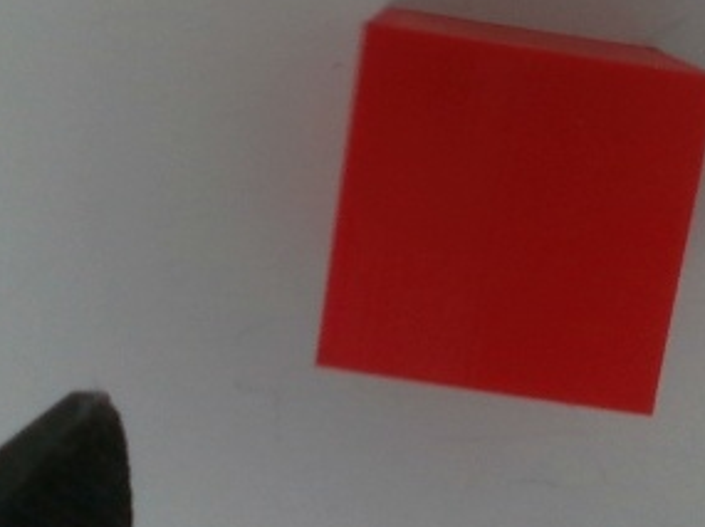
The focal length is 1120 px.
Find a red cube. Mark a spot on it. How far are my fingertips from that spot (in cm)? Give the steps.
Where the fingertips would meet: at (461, 485), depth ≈ 11.9 cm
Red cube: at (525, 137), depth ≈ 15.0 cm
Forward = object depth − fingertip depth = 15.0 − 11.9 = 3.1 cm
Right of the fingertips ≈ 1.1 cm
Down from the fingertips ≈ -3.8 cm
Distance = √(forward² + right² + down²) = √(3.1² + 1.1² + (-3.8)²) = 5.0 cm
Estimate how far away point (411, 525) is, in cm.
21.3
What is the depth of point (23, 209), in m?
0.204
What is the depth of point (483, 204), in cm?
15.2
